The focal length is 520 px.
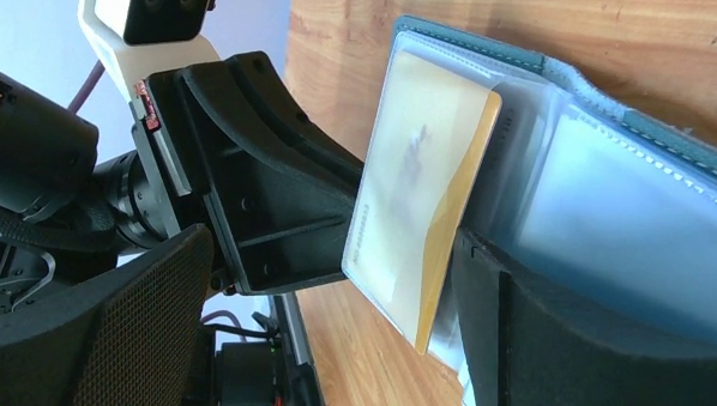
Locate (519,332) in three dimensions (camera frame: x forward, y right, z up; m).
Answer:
(0.090, 0.028, -0.022)

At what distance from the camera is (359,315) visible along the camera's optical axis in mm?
311

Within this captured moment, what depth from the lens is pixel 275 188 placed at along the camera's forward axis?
0.210 m

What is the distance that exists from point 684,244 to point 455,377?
11.8 cm

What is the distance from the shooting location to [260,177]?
0.692 ft

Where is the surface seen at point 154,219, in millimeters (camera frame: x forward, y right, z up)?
(239, -95, -8)

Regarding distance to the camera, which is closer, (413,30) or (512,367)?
(512,367)

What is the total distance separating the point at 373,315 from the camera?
284 mm

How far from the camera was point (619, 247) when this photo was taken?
10.2 centimetres

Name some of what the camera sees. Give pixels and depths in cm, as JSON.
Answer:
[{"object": "yellow card", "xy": [423, 186], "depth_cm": 15.1}]

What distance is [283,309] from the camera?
56.0 cm

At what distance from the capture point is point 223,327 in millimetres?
532

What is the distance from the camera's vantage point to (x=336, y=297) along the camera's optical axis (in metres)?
0.369

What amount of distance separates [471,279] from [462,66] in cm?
5.9

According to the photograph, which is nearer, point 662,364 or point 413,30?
point 662,364

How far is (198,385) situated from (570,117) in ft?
1.471

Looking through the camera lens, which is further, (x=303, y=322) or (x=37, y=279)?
(x=303, y=322)
